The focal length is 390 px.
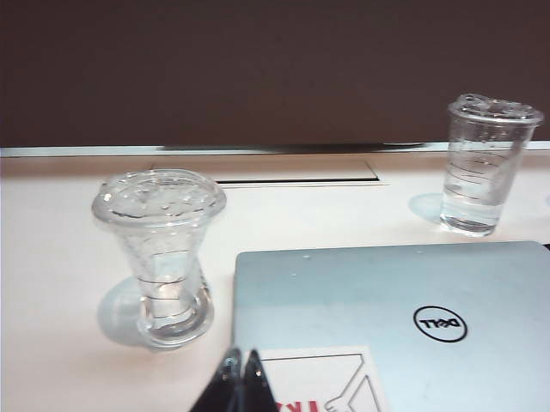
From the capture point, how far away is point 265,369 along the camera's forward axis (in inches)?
11.05

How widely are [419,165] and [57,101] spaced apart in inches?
25.55

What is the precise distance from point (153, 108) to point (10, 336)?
46.6 cm

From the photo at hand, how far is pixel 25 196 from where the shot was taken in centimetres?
56.9

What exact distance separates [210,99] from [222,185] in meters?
0.179

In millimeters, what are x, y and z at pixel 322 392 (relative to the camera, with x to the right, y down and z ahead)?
(27, 125, 264)

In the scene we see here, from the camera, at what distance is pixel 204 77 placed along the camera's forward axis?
0.675m

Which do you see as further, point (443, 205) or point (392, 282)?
point (443, 205)

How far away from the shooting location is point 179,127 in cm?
71.6

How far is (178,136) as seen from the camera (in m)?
0.724

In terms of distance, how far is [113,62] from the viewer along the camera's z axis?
0.653m

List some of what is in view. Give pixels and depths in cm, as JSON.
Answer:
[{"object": "laptop", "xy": [404, 318], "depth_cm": 32.7}, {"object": "coffee cup", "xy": [164, 257], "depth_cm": 26.7}]

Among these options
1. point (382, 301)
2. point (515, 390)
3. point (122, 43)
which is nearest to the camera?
point (515, 390)

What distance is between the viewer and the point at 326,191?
600 mm

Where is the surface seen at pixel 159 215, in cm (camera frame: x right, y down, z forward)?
(-8.2, 0.6, 25.9)

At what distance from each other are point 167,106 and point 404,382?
1.950 feet

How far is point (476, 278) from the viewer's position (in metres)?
0.379

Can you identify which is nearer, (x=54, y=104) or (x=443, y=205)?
(x=443, y=205)
